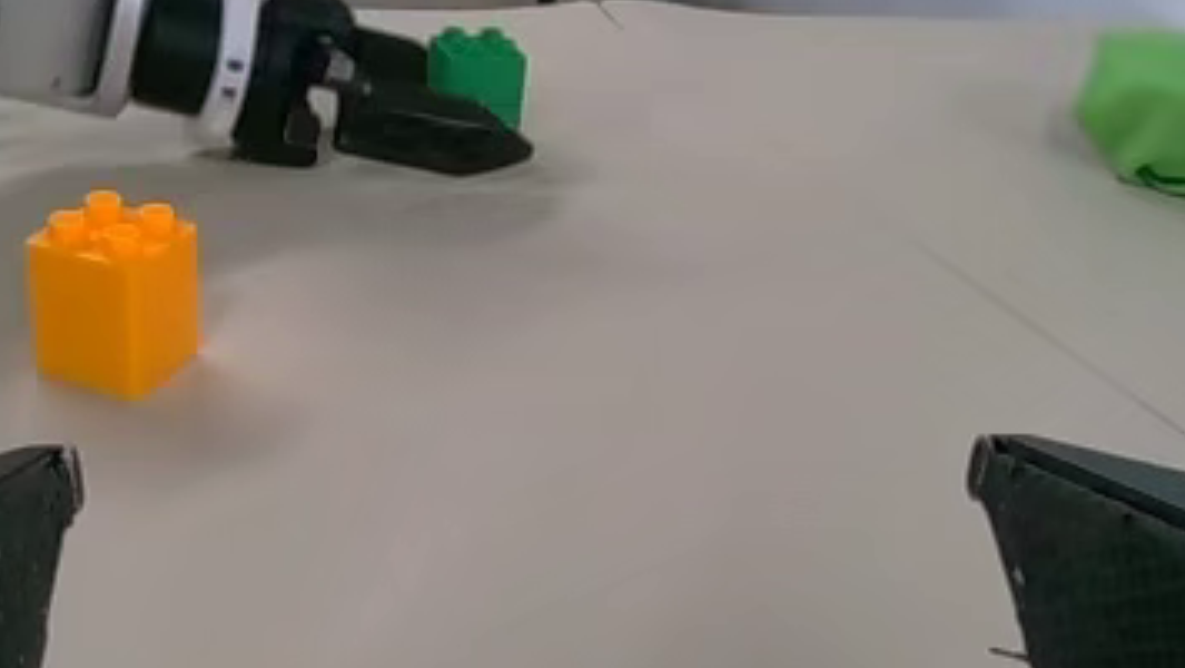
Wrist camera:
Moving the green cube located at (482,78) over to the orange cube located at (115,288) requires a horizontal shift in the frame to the left.
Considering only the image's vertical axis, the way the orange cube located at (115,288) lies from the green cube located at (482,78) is down.
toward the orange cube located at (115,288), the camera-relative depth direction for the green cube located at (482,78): closer
